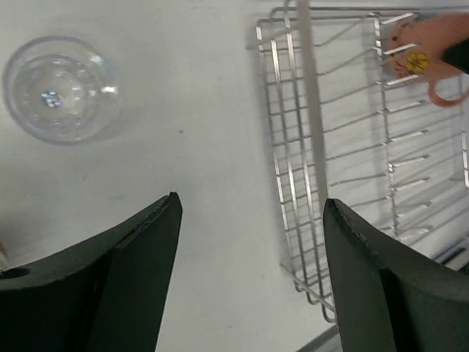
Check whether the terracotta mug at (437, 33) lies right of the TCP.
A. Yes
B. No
A
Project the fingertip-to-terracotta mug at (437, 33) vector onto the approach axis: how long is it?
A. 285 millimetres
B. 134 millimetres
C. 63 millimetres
A
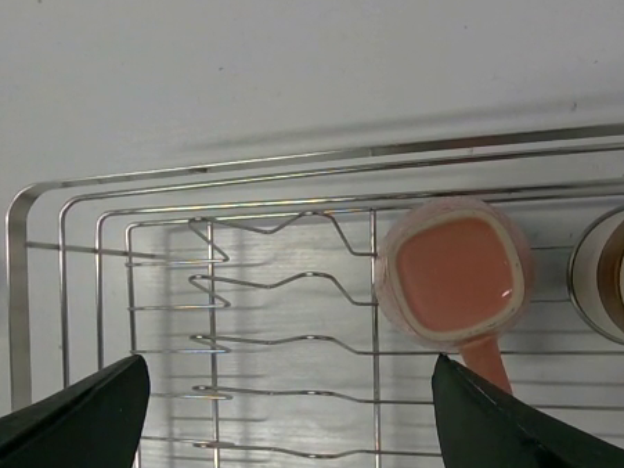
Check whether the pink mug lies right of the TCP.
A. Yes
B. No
A
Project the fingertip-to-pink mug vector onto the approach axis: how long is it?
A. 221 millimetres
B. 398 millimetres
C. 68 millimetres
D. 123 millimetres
C
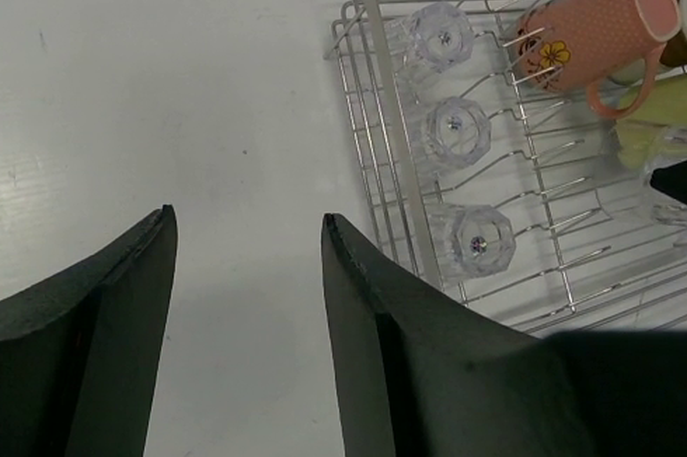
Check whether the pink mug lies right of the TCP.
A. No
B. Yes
B
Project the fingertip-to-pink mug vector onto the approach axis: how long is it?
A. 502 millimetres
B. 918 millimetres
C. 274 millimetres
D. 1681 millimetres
C
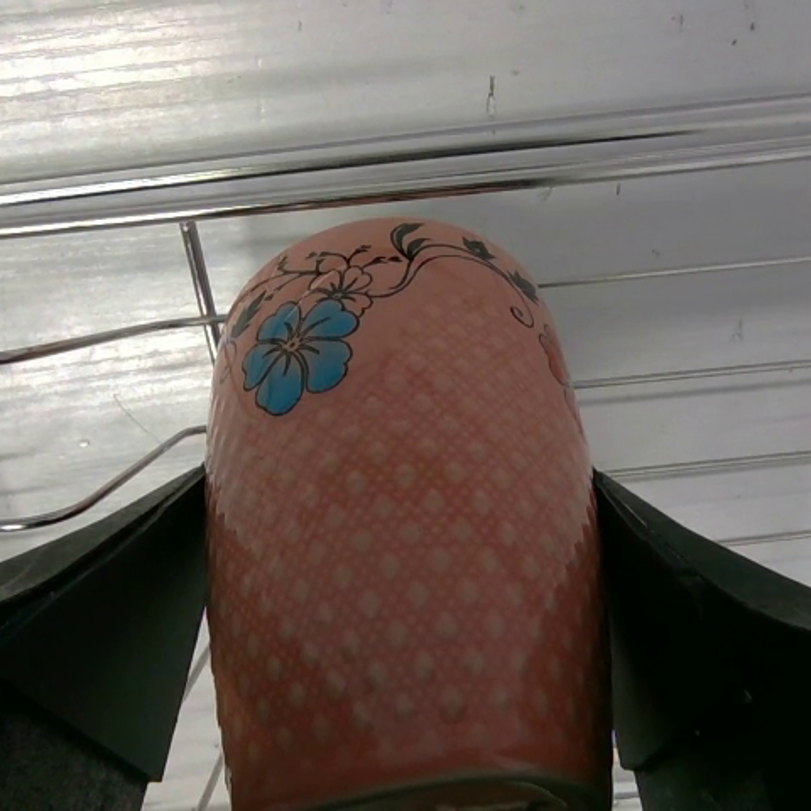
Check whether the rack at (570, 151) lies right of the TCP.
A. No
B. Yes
B
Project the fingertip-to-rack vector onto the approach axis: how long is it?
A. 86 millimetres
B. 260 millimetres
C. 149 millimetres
A
